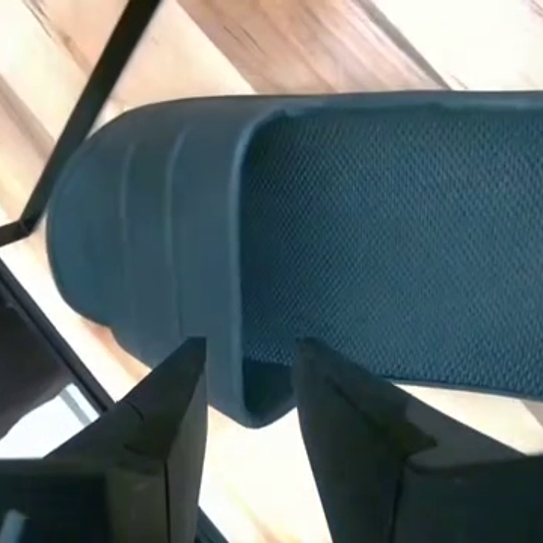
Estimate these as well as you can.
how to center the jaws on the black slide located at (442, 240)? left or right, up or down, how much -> The offset is 0.056m to the right and 0.015m up.
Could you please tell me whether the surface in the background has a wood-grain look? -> Yes, it does.
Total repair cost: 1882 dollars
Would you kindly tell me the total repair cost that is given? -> 1882 dollars
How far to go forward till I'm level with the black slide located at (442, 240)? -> 0.039m along the approach axis.
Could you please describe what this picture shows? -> A dark blue-grey slide sandal with a textured footbed lies on a light wood-grain surface, with dark gripper jaws reaching in from the bottom edge.
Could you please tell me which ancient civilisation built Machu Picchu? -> The Inca
